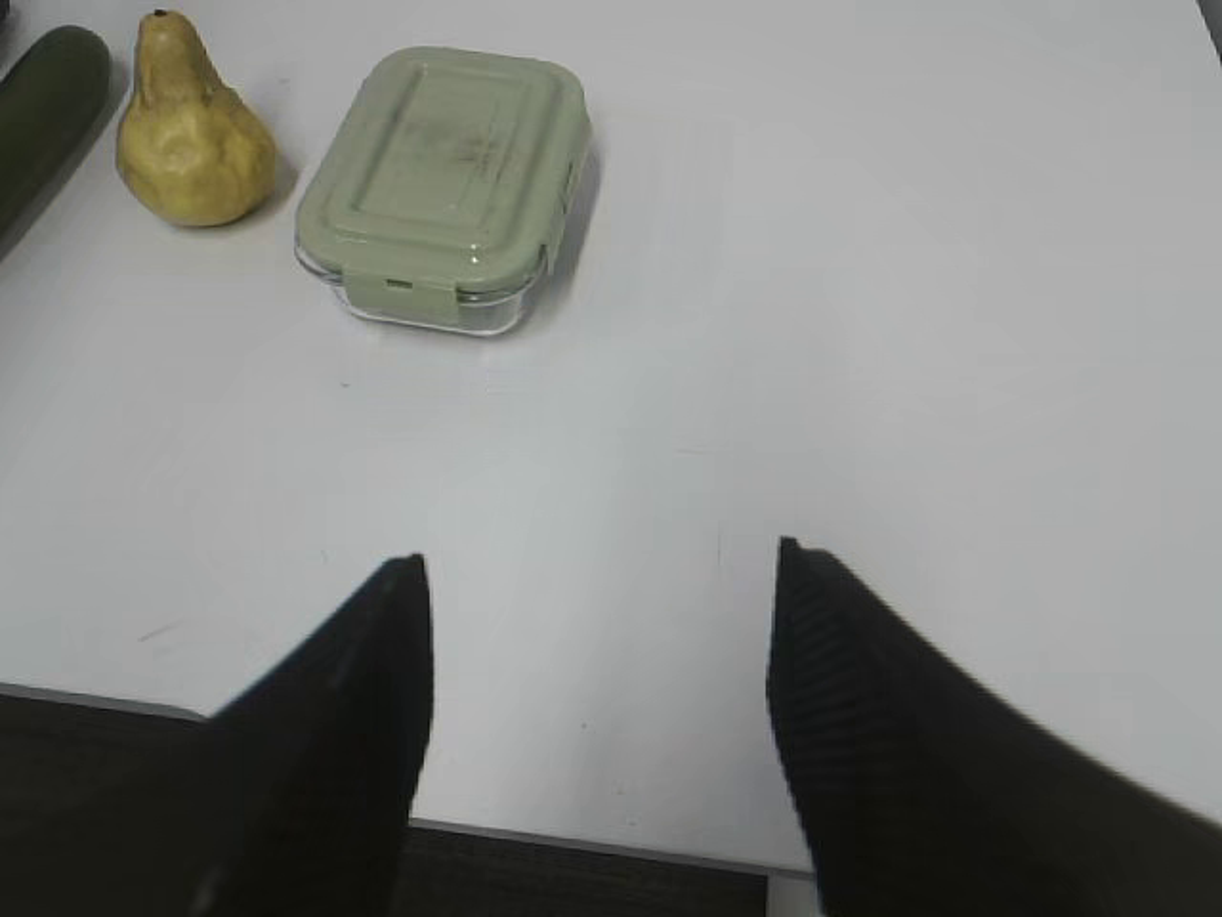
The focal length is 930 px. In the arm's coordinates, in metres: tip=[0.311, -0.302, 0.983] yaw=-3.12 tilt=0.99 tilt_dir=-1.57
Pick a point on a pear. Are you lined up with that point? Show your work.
Pear: at (197, 153)
Where the gripper would land if lowered vertically: (574, 865)
Gap right in the picture ≈ -0.167 m
Gap up in the picture ≈ 0.280 m
Picture right, in the arm's axes = (cos(yaw), sin(yaw)) = (cos(-3.12), sin(-3.12)) = (-1.000, -0.022)
Picture up, in the arm's axes = (-sin(yaw), cos(yaw)) = (0.022, -1.000)
Move = gap right * picture right + gap up * picture up = -0.167 * (-1.000, -0.022) + 0.280 * (0.022, -1.000) = (0.173, -0.276) m
Goal = tip + move = (0.311, -0.302) + (0.173, -0.276) = (0.484, -0.578) m
Distance to move = sqrt(0.173^2 + (-0.276)^2) = 0.326 m
Lined up (within 0.02 m)? 0.326 >= 0.02, so no
